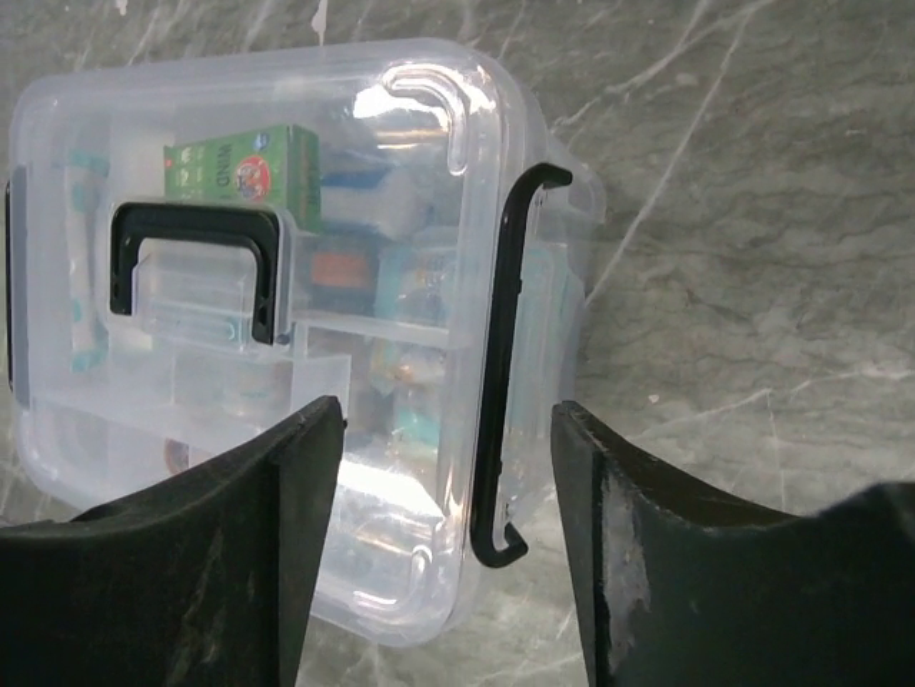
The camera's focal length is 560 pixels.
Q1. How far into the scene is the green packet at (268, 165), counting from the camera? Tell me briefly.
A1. Approximately 173 mm.

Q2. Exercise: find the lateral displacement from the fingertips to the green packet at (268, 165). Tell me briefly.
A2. For the green packet at (268, 165): 59 mm left.

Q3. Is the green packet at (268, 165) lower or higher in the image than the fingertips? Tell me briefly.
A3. The green packet at (268, 165) is higher in the image.

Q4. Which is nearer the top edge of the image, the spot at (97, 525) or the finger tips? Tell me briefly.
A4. The finger tips are closer to the top edge than the spot at (97, 525).

